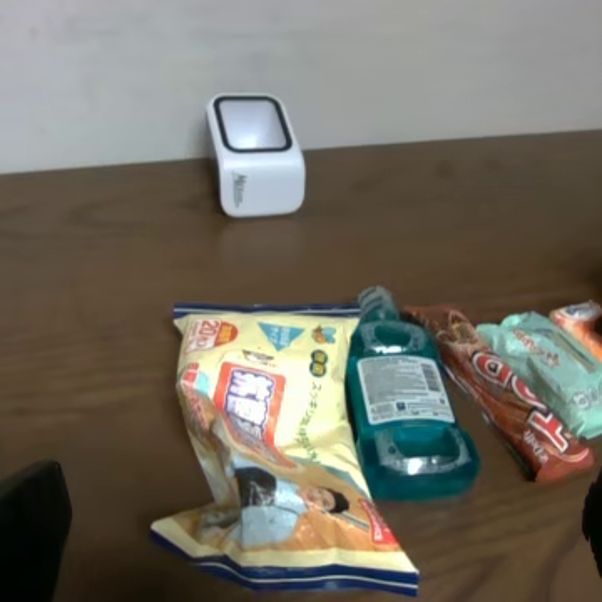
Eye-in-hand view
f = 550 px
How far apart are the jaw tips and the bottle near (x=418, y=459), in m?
0.247
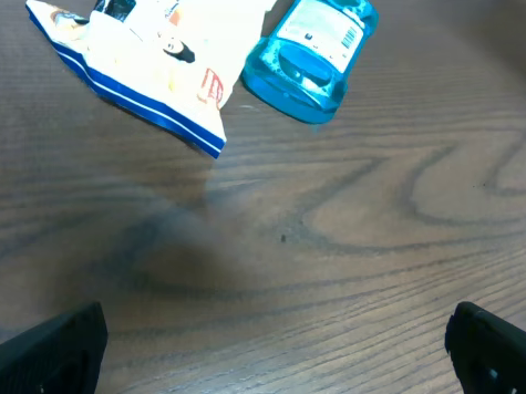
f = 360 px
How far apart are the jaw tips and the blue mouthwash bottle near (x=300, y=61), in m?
0.211
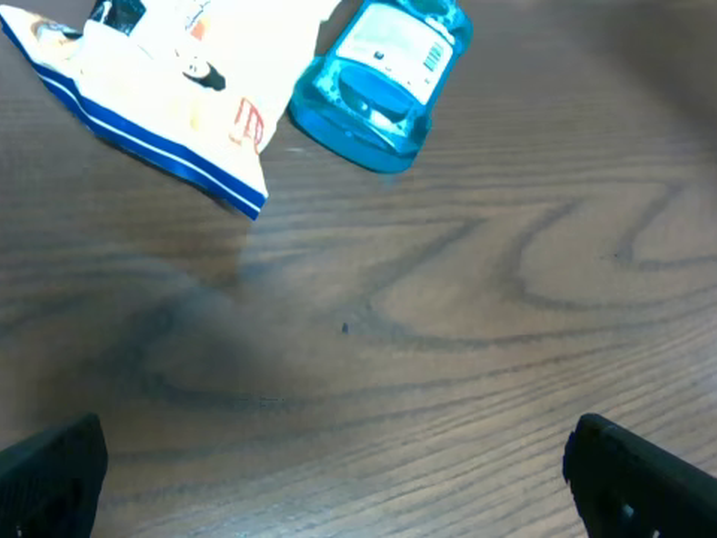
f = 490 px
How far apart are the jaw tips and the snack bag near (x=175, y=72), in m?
0.174
